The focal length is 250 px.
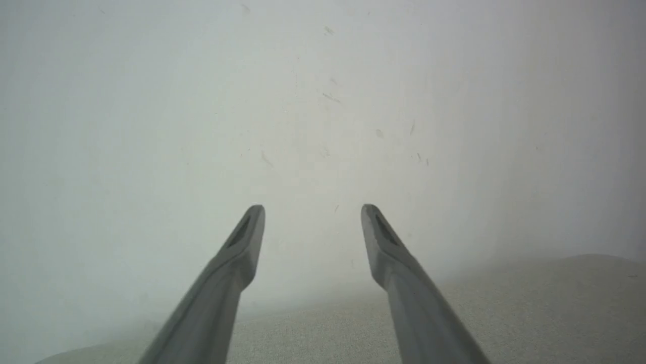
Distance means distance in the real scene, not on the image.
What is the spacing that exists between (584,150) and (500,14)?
35.7 cm

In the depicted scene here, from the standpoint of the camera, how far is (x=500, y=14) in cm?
39.8

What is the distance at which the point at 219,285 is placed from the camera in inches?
2.63

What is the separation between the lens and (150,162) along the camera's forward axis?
0.40 meters

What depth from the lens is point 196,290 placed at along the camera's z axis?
6.5 centimetres

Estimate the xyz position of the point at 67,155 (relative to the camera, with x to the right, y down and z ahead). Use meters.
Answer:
(-0.397, -0.033, 0.376)

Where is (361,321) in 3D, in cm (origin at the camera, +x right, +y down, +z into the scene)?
(6.0, 21.1, 35.8)

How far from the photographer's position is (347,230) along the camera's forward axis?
1.569 feet

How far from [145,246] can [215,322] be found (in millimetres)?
481

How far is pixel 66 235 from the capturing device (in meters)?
0.41

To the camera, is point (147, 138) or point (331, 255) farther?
point (331, 255)

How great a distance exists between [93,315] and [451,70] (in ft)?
2.63

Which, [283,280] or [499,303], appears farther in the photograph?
[283,280]

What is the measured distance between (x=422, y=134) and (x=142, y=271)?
0.56 meters

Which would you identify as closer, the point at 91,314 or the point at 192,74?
the point at 192,74

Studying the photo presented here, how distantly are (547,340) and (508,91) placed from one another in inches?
15.45

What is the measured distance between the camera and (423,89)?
41.8cm

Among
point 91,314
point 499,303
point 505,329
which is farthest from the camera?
point 91,314

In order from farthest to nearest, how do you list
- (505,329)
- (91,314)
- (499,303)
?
(91,314), (499,303), (505,329)

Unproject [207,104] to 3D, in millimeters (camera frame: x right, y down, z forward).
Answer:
(-174, -110, 382)

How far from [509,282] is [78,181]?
2.429ft

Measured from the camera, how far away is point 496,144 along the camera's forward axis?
46.9 centimetres

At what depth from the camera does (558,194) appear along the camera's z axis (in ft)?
1.74
